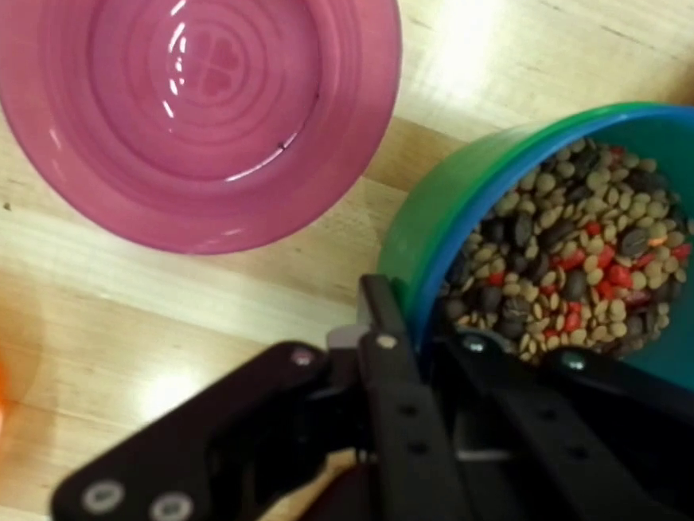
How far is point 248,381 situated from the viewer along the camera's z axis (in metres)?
0.11

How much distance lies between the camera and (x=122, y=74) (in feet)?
0.67

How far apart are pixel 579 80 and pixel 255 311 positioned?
0.16 m

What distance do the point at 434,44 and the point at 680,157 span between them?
0.09 meters

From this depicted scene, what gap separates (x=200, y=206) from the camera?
0.22 metres

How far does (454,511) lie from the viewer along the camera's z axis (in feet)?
0.24

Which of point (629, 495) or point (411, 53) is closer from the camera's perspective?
point (629, 495)

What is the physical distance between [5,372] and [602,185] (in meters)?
0.24

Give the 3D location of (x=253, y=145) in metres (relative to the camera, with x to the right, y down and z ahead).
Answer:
(-0.036, -0.044, 0.221)

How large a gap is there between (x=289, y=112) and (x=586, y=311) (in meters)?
0.13

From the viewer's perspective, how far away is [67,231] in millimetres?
220

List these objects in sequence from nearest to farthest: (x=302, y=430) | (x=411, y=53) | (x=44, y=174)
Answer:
(x=302, y=430) < (x=44, y=174) < (x=411, y=53)

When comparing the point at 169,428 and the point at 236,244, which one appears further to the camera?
the point at 236,244

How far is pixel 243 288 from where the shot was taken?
0.785 feet

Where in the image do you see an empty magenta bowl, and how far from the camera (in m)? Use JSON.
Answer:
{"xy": [204, 71], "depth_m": 0.211}

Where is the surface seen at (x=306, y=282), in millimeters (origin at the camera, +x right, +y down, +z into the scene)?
(-17, 9, 243)

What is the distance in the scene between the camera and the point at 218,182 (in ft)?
0.73

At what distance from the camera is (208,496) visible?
84 mm
